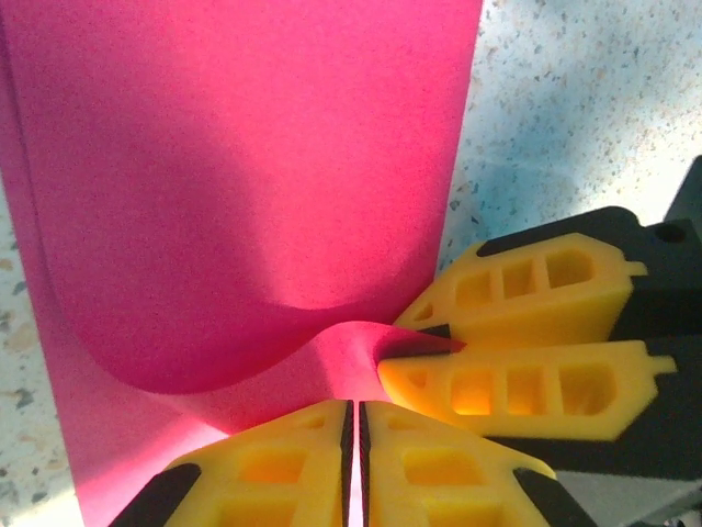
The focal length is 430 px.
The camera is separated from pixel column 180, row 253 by 82 mm.
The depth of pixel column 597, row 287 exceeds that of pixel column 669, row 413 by 21 mm.
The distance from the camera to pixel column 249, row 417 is 98 mm.
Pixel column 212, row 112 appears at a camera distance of 78 mm.
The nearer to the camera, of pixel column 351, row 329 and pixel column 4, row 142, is pixel column 4, row 142.
